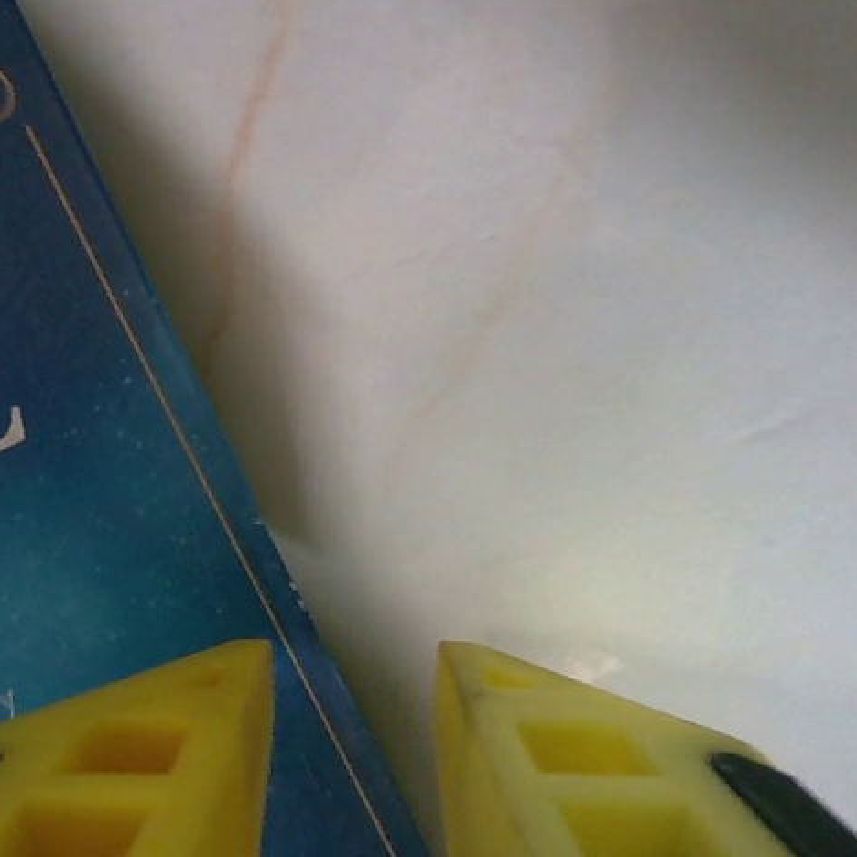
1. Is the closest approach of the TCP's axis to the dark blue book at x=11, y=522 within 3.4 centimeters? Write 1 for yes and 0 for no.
0
